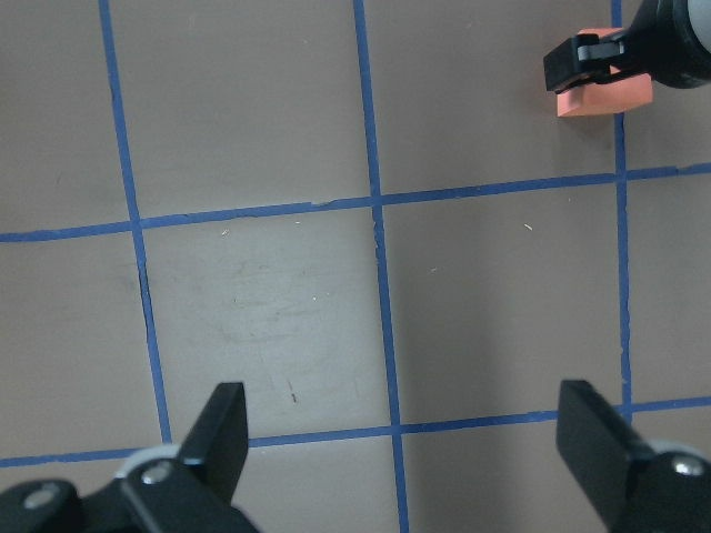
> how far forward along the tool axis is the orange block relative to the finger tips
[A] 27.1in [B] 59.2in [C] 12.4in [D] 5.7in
C
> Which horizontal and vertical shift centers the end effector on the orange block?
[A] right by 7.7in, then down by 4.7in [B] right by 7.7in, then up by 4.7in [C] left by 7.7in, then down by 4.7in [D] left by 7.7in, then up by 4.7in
B
